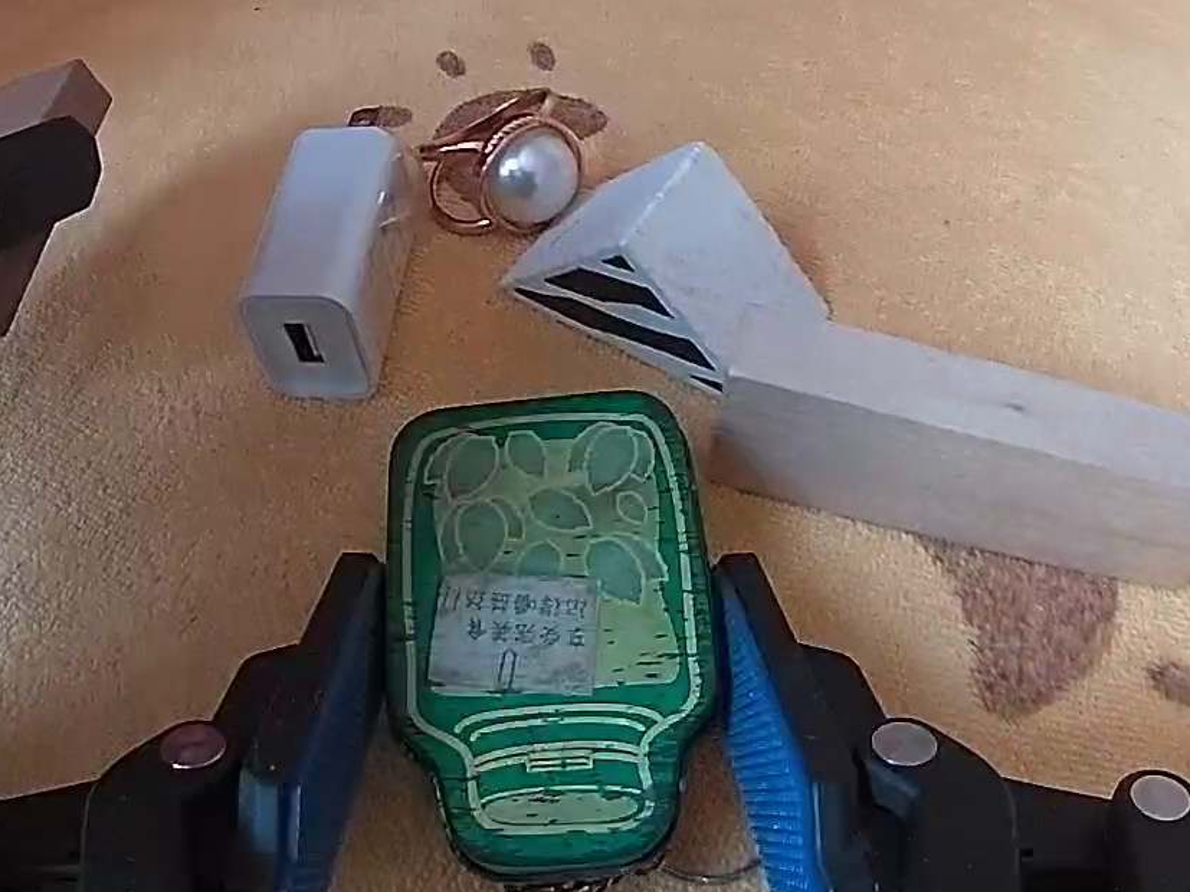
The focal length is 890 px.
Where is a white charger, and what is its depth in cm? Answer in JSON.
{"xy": [325, 266], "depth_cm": 14.0}
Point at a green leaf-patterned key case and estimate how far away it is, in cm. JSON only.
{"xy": [551, 599], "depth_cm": 10.7}
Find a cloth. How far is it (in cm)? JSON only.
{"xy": [982, 49], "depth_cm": 22.0}
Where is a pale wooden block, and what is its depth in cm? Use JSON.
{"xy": [982, 456], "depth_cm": 11.6}
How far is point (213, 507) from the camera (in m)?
0.147
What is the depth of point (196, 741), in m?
0.075
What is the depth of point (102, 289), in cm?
18.2
